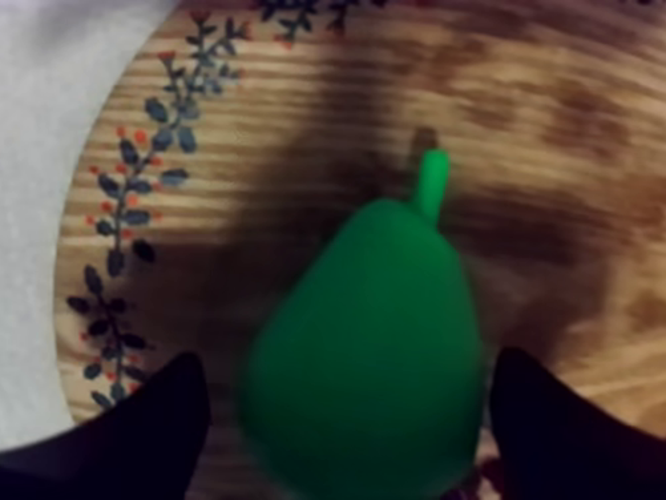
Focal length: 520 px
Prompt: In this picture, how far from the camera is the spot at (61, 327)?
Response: about 14.4 cm

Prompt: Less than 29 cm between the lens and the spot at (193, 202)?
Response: yes

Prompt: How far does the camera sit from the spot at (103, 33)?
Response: about 12.9 cm

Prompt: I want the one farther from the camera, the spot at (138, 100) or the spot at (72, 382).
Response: the spot at (72, 382)

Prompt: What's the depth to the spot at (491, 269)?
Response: about 14.8 cm

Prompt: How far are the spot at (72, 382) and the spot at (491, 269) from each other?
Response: about 13.7 cm

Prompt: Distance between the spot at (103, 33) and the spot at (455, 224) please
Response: about 11.6 cm

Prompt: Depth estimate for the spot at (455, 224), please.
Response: about 14.4 cm

